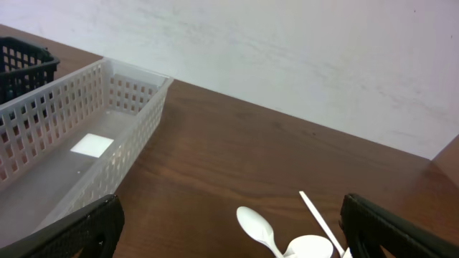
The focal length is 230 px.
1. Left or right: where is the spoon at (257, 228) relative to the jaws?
Right!
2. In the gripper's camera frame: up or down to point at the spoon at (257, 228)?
Down, toward the spoon at (257, 228).
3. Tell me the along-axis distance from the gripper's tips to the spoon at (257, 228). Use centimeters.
Around 14.2 cm to go.
